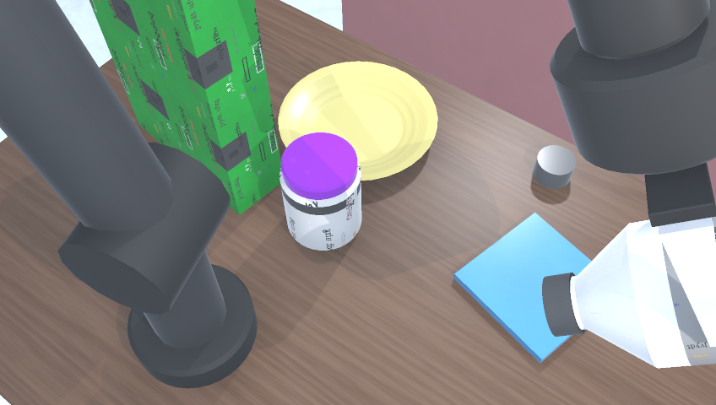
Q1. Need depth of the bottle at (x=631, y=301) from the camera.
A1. 300mm

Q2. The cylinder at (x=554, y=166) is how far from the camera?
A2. 707mm

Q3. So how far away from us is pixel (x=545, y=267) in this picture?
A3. 657mm

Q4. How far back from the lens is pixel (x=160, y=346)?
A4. 588mm

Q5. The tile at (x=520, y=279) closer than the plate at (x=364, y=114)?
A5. yes

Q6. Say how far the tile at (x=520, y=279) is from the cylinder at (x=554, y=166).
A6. 131mm

